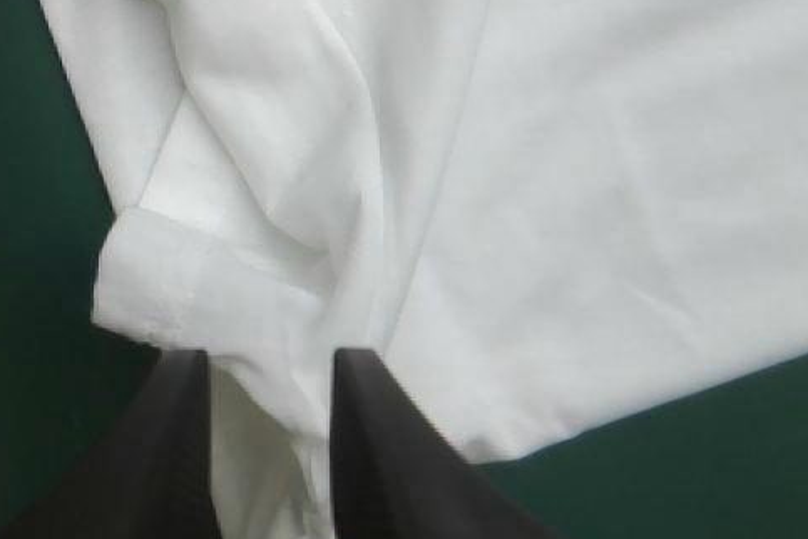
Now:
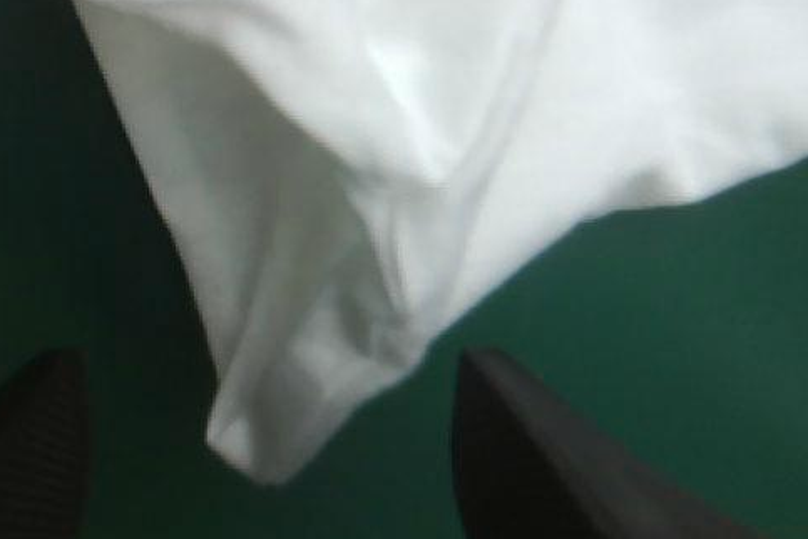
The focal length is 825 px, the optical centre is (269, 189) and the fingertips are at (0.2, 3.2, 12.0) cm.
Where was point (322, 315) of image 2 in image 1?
[283, 513]
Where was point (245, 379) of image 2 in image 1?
out of view
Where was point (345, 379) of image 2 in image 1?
out of view
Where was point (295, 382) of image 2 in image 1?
out of view
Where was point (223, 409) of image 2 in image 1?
out of view
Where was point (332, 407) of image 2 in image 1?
out of view
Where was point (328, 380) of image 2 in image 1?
out of view
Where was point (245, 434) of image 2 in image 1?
out of view
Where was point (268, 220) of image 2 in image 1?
[260, 469]
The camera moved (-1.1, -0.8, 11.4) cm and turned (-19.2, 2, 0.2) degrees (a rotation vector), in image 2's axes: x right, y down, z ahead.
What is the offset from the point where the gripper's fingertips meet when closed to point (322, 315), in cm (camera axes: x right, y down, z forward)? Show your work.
Match in image 1: (283, 513)
Lens distortion: small
With the camera's turn undone = (283, 513) rotated by (19.2, -2, -0.2) degrees = (255, 221)
Shift in y = 221 − 315 = -94 px
Pixels from centre = 221 − 189 = 32 px
Depth = (focal length × move down − pixels from centre × move ahead) / shift = (825 × (-0.8) − 32 × 11.4) / (-94) = (-660 − 364.8) / (-94) = -1024.8 / (-94) = 10.9 cm
Right of the camera = (x − centre x) × depth / focal length = (322 − 269) × 10.9 / 825 = 0.7 cm
Down from the camera = (y − centre y) × depth / focal length = (315 − 189) × 10.9 / 825 = 1.7 cm
From the fingertips = (right, down, depth) − fingertips = (0.7, 1.7, 10.9) − (0.2, 3.2, 12.0) = (0.5, -1.5, -1.1) cm
Between the fingers? maybe
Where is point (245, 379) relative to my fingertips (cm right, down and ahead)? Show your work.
Match in image 1: out of view, so can't triangulate
Estimated depth ≈ 12.4 cm
Right of the camera = (x − centre x) × depth / focal length = (245 − 269) × 12.4 / 825 = -0.4 cm
Down from the camera = (y − centre y) × depth / focal length = (379 − 189) × 12.4 / 825 = 2.9 cm
From the fingertips = (right, down, depth) − fingertips = (-0.4, 2.9, 12.4) − (0.2, 3.2, 12.0) = (-0.6, -0.3, 0.4) cm
Between the fingers? yes
